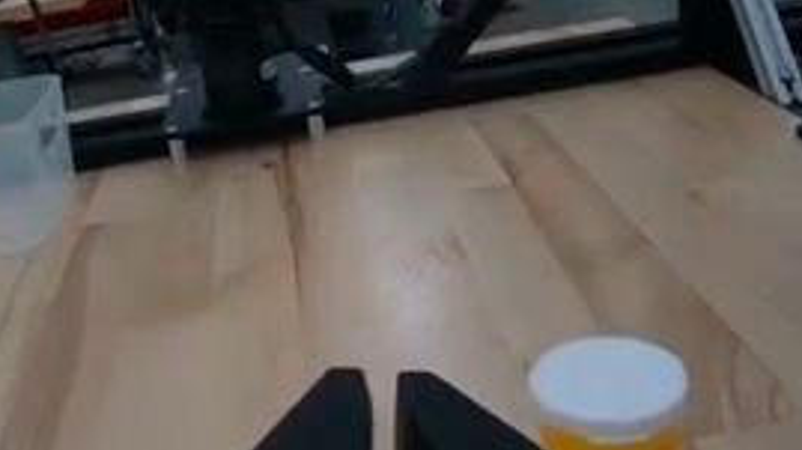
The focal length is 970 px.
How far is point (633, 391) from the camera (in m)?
0.28
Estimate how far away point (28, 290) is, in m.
0.56
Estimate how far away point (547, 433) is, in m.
0.29
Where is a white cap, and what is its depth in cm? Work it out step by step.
Location: (609, 382)
Opposite edges: (532, 388), (687, 388)
Size in pixels = 687 − 532 = 155 px
Real size ≈ 4.4 cm
Distance from the camera = focal length × real size / size in pixels = 970 × 4.4 / 155 = 27.5 cm
